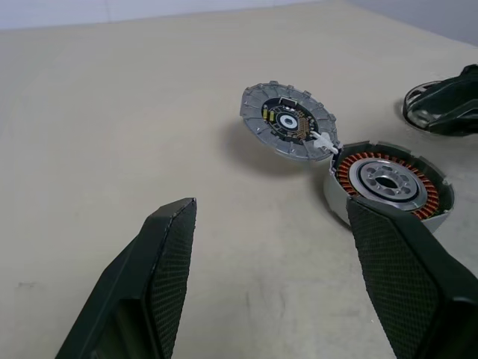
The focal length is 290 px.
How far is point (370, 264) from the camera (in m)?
0.086
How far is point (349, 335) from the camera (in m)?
0.157
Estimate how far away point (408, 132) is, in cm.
30.2
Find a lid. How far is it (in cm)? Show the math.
Location: (282, 115)
Endpoints: (251, 86), (329, 155)
Span in the image = sqrt((329 - 251)^2 + (155 - 86)^2) = 104 px
Real span ≈ 9.0 cm
Distance from the camera = focal length * real span / span in the image = 290 * 9.0 / 104 = 25.1 cm
